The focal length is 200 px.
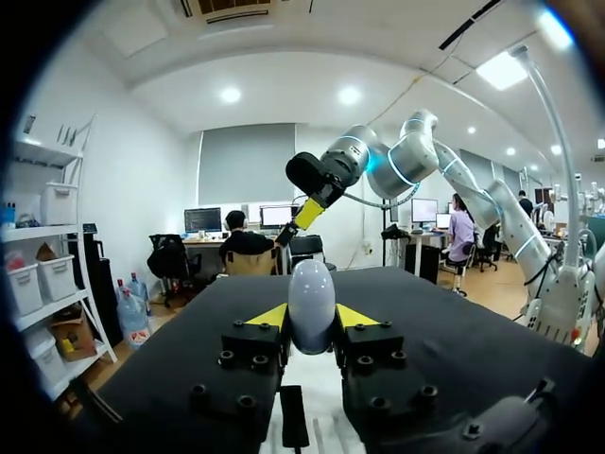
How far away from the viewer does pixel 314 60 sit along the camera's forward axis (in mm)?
1394

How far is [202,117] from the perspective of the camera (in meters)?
2.22

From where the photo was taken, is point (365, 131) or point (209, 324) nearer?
point (209, 324)

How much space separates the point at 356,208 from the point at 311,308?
3039 millimetres

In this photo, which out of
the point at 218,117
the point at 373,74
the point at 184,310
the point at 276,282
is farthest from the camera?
the point at 218,117

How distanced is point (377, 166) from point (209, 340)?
1.618ft

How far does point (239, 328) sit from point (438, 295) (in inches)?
19.52

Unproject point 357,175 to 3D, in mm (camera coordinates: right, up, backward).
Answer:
(97, 116, -399)

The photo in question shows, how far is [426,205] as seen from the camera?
8.457ft

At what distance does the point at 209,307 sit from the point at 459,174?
0.85 metres

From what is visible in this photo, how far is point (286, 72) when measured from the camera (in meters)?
1.57

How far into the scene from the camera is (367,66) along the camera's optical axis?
144.2 cm

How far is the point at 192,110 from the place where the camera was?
1950 millimetres

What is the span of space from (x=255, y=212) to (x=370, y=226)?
1.77 m

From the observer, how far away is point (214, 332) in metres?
0.30

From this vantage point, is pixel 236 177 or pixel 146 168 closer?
pixel 146 168

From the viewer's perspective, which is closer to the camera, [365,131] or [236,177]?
[365,131]

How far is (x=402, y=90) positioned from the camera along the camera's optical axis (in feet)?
5.82

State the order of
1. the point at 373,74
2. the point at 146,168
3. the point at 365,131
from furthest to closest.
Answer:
the point at 146,168 > the point at 373,74 > the point at 365,131

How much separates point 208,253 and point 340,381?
2820 mm

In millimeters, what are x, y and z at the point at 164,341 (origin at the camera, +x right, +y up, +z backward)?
(-255, -193, -235)

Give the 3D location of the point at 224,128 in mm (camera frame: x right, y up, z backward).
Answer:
(-1425, 1677, -2725)

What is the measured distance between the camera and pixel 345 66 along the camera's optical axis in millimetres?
1479
